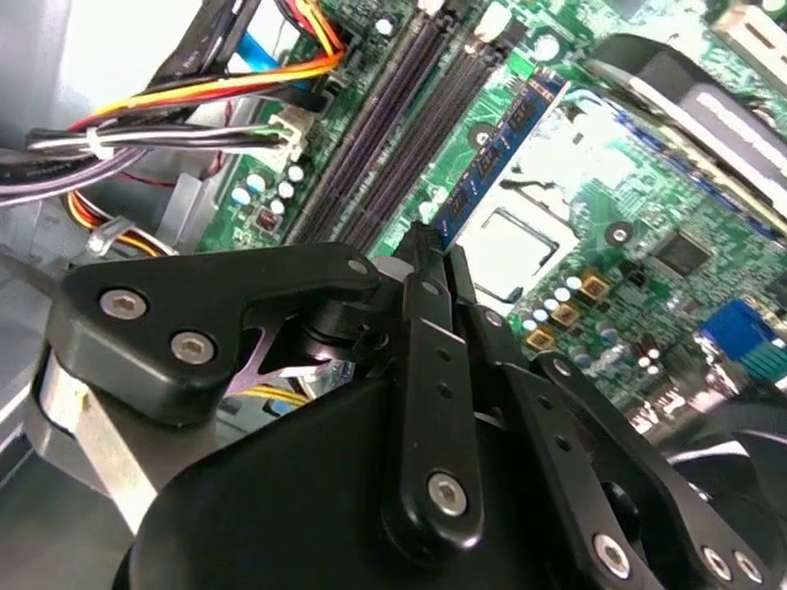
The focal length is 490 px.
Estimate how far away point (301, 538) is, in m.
0.058
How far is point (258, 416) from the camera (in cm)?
30.6
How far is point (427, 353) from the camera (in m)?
0.094
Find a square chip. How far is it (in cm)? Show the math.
Position in the image: (679, 252)
Endpoints: (670, 268), (692, 240)
Span in the image = √((692 - 670)² + (268 - 240)²) = 36 px
Real span ≈ 1.5 cm
Depth = focal length · real span / span in the image = 490 · 1.5 / 36 = 20.4 cm
